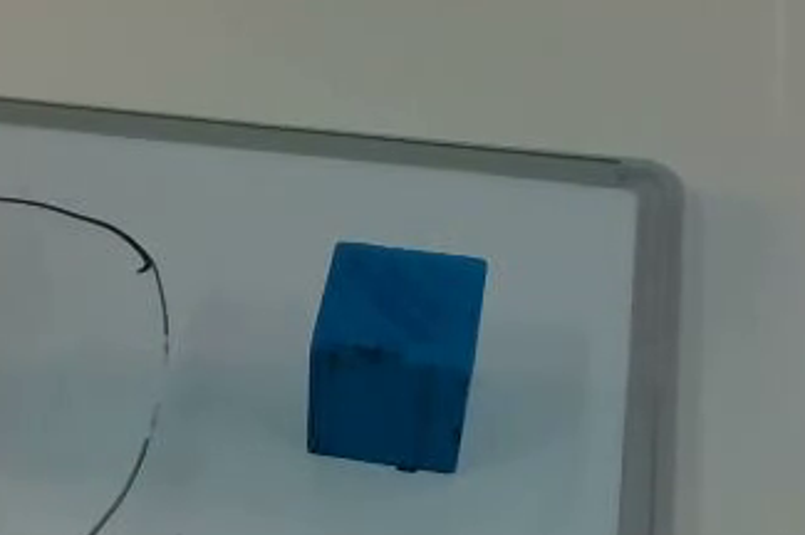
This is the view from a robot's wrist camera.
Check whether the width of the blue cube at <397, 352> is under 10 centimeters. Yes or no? yes
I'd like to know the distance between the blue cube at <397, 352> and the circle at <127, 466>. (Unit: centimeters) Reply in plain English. Measured point to point, the blue cube at <397, 352> and the circle at <127, 466> are 10.1 centimeters apart.
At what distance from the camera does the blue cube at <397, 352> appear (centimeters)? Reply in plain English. From the lens, the blue cube at <397, 352> is about 45.5 centimeters away.
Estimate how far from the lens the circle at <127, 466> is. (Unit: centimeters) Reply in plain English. The distance between the lens and the circle at <127, 466> is 49.4 centimeters.
